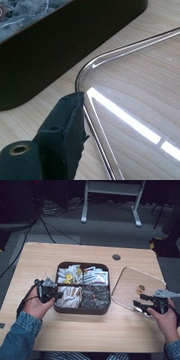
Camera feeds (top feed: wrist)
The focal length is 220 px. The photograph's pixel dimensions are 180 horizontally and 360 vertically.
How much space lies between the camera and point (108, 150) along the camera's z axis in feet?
0.531

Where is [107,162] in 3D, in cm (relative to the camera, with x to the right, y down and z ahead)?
(1.3, 5.3, 15.5)

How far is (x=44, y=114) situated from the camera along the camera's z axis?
0.198m

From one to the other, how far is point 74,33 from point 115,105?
80 mm

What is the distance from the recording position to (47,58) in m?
0.202

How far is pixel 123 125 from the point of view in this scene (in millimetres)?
173

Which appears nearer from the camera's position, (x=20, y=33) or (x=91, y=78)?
(x=20, y=33)

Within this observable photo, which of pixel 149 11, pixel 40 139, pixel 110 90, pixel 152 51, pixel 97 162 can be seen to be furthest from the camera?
pixel 149 11

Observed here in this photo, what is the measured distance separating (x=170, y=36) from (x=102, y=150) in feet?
0.494

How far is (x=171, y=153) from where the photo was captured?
149 millimetres

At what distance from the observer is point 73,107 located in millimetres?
89

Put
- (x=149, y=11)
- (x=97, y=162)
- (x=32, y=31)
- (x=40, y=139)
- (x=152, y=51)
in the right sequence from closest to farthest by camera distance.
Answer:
1. (x=40, y=139)
2. (x=97, y=162)
3. (x=32, y=31)
4. (x=152, y=51)
5. (x=149, y=11)

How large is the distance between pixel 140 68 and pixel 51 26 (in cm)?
9.1

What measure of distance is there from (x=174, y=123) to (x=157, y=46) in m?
0.095

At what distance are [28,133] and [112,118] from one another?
0.072 meters

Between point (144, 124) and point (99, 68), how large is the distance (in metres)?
0.079

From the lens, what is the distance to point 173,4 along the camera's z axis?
0.890ft

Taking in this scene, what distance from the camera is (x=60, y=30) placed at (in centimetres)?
19.6

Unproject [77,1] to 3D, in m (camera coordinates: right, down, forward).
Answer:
(-0.010, -0.078, 0.194)

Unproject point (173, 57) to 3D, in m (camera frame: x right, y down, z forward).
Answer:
(0.085, -0.033, 0.210)

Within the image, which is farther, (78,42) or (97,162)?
(78,42)

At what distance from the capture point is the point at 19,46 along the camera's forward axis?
0.177 m

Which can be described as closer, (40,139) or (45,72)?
(40,139)
